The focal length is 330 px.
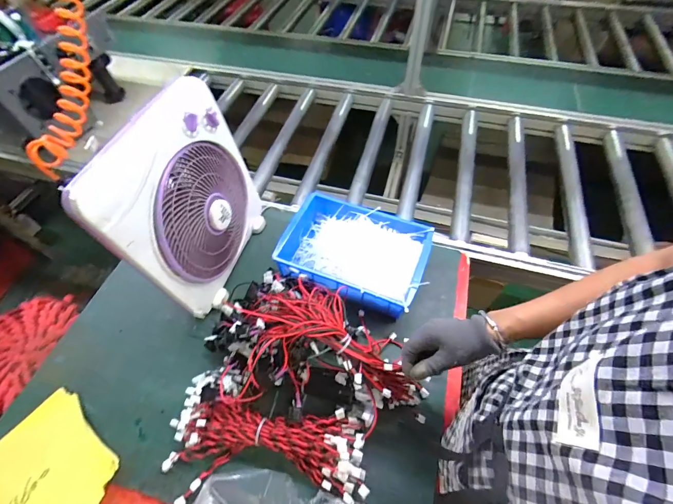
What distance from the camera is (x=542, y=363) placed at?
0.333 m

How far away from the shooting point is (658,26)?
187.9 centimetres

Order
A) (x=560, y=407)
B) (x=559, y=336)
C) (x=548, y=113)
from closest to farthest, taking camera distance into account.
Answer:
1. (x=560, y=407)
2. (x=559, y=336)
3. (x=548, y=113)

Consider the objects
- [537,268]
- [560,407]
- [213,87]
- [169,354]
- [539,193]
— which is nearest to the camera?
[560,407]

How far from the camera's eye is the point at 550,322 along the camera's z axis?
1.378 feet

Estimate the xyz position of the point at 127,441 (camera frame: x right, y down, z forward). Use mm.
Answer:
(-364, 330, 569)

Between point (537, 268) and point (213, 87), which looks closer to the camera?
point (537, 268)

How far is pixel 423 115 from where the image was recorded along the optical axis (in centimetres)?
125.1

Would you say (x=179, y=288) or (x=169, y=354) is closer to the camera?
(x=179, y=288)

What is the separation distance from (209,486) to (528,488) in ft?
1.489

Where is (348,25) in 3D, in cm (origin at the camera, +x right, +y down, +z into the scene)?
(8.1, -151.7, 218.3)

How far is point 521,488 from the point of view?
0.254 m

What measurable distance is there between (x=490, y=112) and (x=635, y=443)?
124.5cm

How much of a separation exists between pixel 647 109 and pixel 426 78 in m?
0.858

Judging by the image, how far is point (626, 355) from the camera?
0.218 metres

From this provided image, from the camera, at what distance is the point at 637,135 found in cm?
110.3

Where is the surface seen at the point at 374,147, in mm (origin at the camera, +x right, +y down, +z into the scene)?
(128, -352, 1093)

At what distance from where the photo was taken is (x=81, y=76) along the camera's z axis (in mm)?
836

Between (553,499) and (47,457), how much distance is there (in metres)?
0.719

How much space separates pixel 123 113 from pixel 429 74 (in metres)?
1.239

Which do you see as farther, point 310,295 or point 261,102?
point 261,102

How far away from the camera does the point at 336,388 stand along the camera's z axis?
0.564 metres

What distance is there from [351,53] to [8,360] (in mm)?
1596
